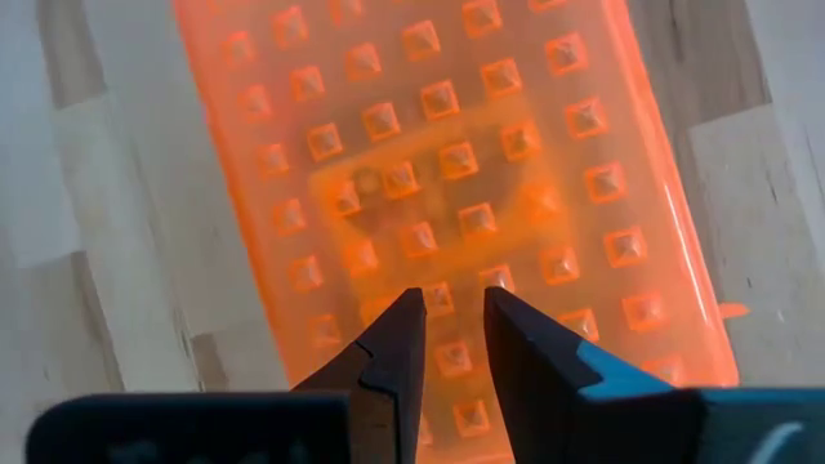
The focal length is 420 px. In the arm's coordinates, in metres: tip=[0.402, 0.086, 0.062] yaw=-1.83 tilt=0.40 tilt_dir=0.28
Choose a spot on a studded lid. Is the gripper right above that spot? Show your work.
Studded lid: at (444, 263)
Where the gripper would land: (465, 296)
Offset right in the image ≈ -0.007 m
Offset up in the image ≈ 0.010 m
Image right, in the arm's axes = (cos(yaw), sin(yaw)) = (cos(-1.83), sin(-1.83)) = (-0.256, -0.967)
Image up, in the arm's axes = (-sin(yaw), cos(yaw)) = (0.967, -0.256)
Move = offset right × image right + offset up × image up = -0.007 × (-0.256, -0.967) + 0.010 × (0.967, -0.256) = (0.011, 0.004) m
New position = tip + move = (0.402, 0.086) + (0.011, 0.004) = (0.413, 0.090) m
Distance to move = √(0.011² + 0.004²) = 0.012 m
Lined up (within 0.02 m)? 0.012 < 0.02, so yes
